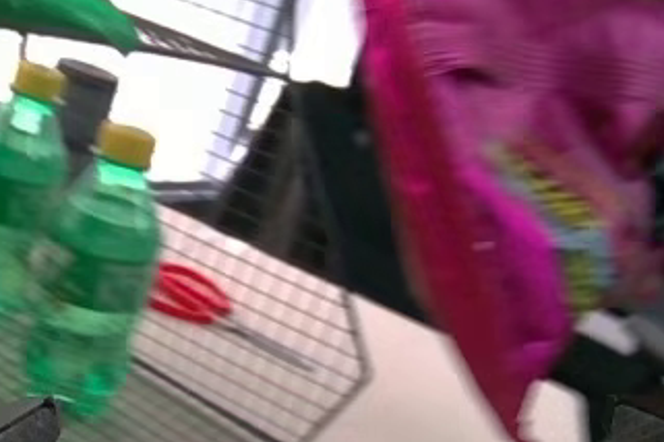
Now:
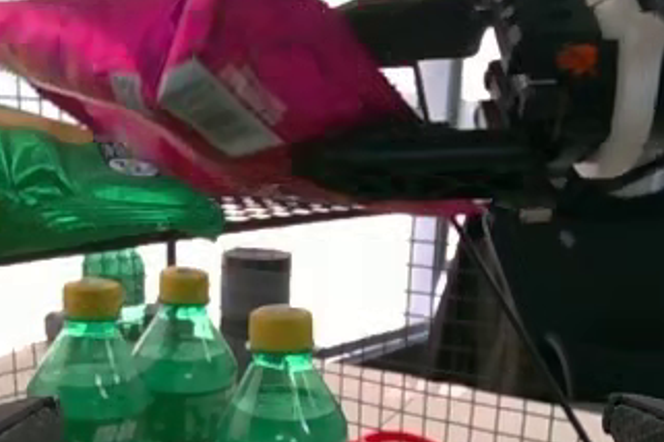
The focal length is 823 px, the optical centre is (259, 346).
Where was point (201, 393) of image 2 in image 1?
[30, 184]
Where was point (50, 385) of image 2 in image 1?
out of view
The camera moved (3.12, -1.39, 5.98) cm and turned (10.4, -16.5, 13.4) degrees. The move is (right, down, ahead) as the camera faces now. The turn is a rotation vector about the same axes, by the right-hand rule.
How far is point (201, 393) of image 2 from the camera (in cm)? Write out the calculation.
Match in image 1: (30, 184)
Lens distortion: small
Without the rotation = (30, 184) rotated by (-10.4, 16.5, -13.4) degrees = (260, 366)
Shift in x = 260 - 201 = 59 px
Pixels from centre = 260 - 259 = 1 px
Depth = (focal length * move right - pixels from centre * move ahead) / shift = (823 * 3.12 - 1 * 5.98) / 59 = (2567.76 - 5.98) / 59 = 2561.78 / 59 = 43.4 cm
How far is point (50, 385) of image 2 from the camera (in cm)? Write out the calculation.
Match in image 1: out of view, so can't triangulate
Estimated depth ~ 38.0 cm
